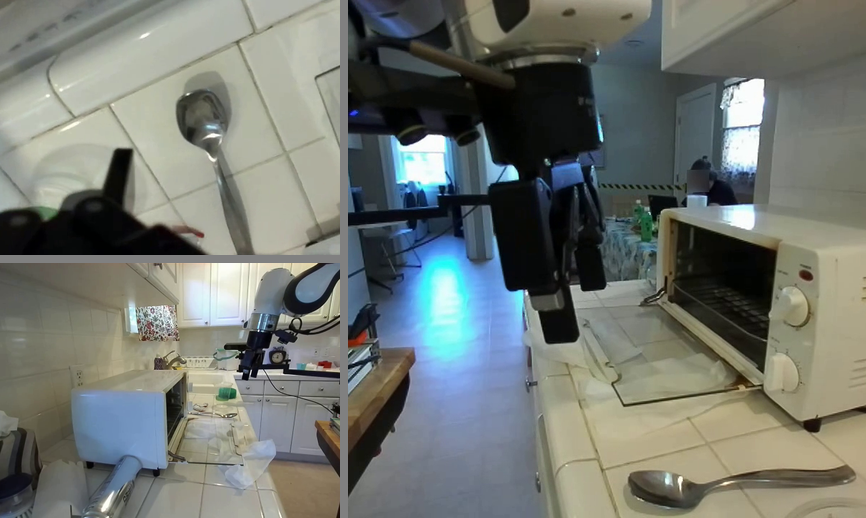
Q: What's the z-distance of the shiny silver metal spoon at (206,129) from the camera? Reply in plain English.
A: Approximately 32.3cm.
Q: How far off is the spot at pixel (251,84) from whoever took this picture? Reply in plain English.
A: Estimated at 32.7cm.
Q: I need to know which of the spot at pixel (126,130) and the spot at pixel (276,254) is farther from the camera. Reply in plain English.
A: I think the spot at pixel (276,254).
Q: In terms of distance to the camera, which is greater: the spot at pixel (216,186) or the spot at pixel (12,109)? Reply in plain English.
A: The spot at pixel (216,186) sits farther back.
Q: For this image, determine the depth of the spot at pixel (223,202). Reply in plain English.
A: About 37.1cm.
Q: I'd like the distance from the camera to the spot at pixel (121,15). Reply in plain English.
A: It's 33.4cm away.
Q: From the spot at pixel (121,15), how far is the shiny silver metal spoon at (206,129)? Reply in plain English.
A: Somewhere around 11.3cm.
